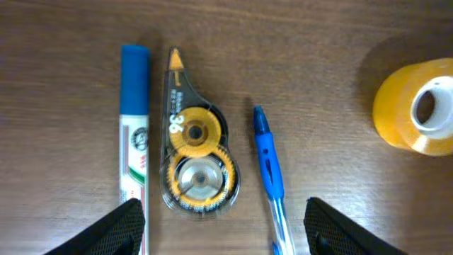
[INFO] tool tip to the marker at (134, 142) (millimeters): 67
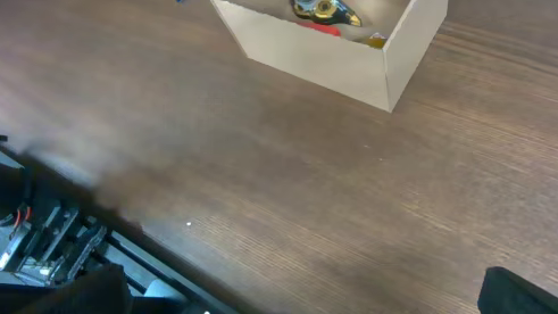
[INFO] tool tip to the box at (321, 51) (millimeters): 272
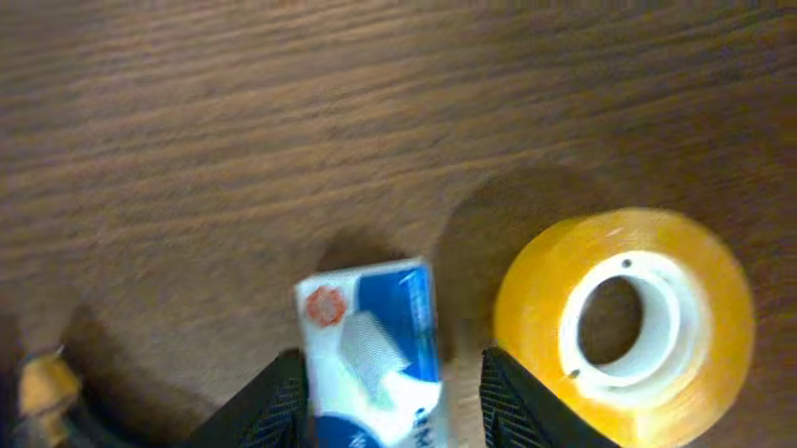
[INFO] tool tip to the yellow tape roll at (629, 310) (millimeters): 67
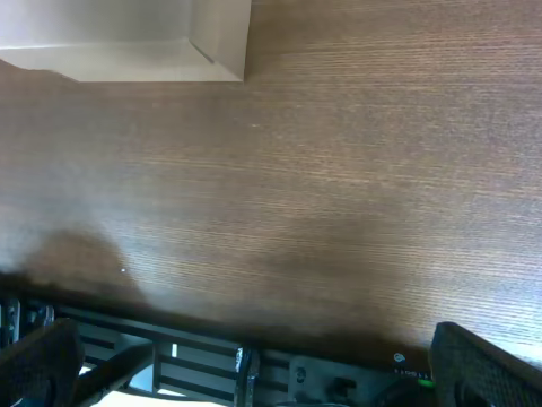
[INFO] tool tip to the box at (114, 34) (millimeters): 242
